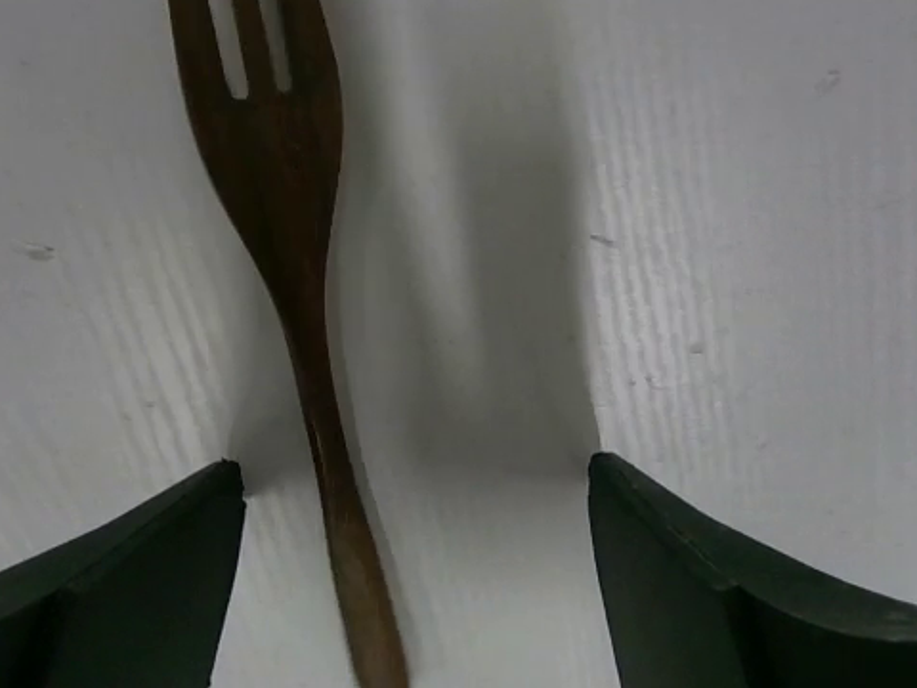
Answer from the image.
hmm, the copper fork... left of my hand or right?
left

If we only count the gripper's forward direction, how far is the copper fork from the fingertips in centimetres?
3.0

